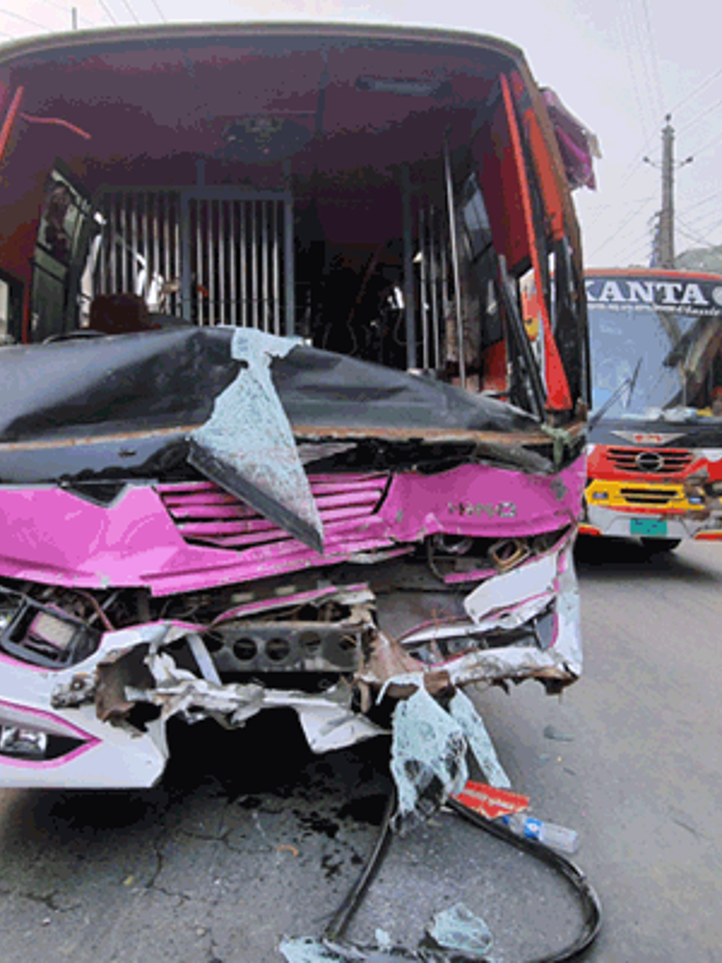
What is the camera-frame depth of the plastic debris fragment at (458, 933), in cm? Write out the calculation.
Edge pixels: (432, 916), (491, 948)
True size parallel to the image plane ≈ 18.4 cm
Apparent size = √((491 − 432)² + (948 − 916)²) = 67 px
Focal length ≈ 750 px
Distance = focal length × true size / apparent size = 750 × 18.4 / 67 = 206.0 cm
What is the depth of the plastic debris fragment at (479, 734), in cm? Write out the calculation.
Edge pixels: (454, 693), (505, 790)
True size parallel to the image plane ≈ 37.3 cm
Apparent size = √((505 − 454)² + (790 − 693)²) = 110 px
Distance = focal length × true size / apparent size = 750 × 37.3 / 110 = 254.3 cm
